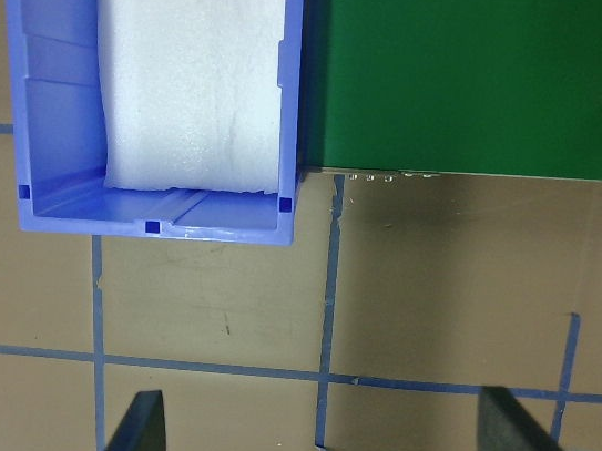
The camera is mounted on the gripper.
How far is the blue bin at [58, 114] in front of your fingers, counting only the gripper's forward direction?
About 9.9 inches.
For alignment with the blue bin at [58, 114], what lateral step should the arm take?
Something like 7.3 inches to the left.
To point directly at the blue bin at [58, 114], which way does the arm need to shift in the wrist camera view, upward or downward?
Direction: up.
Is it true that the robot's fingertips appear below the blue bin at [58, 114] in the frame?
Yes.
